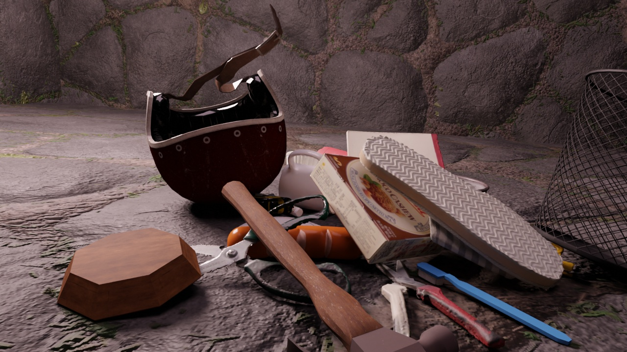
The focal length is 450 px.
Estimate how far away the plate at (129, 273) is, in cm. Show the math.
Edge pixels: (57, 298), (199, 268)
Actual size across the view ≈ 13.8 cm
Apparent size = √((199 - 57)² + (298 - 268)²) = 145 px
Depth = focal length × actual size / apparent size = 450 × 13.8 / 145 = 42.8 cm
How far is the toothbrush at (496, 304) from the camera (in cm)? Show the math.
Edge pixels: (417, 266), (571, 340)
Actual size across the view ≈ 17.2 cm
Apparent size = √((571 - 417)² + (340 - 266)²) = 171 px
Depth = focal length × actual size / apparent size = 450 × 17.2 / 171 = 45.3 cm
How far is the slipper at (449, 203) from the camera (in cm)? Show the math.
Edge pixels: (360, 153), (560, 278)
Actual size across the view ≈ 28.7 cm
Apparent size = √((560 - 360)² + (278 - 153)²) = 236 px
Depth = focal length × actual size / apparent size = 450 × 28.7 / 236 = 54.7 cm
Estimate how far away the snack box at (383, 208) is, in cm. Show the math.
Edge pixels: (324, 154), (440, 250)
Actual size across the view ≈ 19.1 cm
Apparent size = √((440 - 324)² + (250 - 154)²) = 151 px
Depth = focal length × actual size / apparent size = 450 × 19.1 / 151 = 56.9 cm
